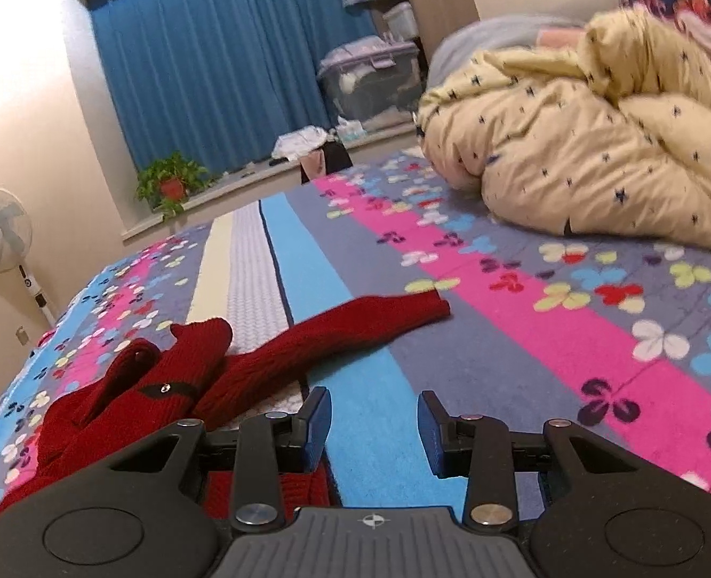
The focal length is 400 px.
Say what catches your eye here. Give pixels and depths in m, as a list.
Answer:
- red sweater [176,379]: 0.417 m
- bedspread [566,353]: 0.363 m
- plant [171,184]: 2.016 m

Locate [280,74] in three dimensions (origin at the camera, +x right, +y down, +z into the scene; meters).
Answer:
(-0.503, -1.401, 2.318)

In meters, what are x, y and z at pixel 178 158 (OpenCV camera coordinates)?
(-1.011, -0.748, 2.043)

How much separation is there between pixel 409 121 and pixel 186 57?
1.52 meters

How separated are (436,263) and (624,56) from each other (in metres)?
0.50

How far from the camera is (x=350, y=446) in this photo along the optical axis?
34.1 cm

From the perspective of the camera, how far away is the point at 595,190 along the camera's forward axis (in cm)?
51.2

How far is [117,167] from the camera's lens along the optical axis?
6.524 ft

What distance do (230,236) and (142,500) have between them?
3.948ft

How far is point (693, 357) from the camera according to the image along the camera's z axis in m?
0.28

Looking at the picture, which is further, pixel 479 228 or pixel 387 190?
pixel 387 190

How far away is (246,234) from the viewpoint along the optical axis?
1156 millimetres

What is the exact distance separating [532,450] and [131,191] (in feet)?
8.37

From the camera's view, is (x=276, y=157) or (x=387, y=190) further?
(x=276, y=157)

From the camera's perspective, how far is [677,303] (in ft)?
1.18

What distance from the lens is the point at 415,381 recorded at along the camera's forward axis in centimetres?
39.6

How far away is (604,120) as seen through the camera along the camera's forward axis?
0.50 meters

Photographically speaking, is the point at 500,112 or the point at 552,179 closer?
the point at 552,179
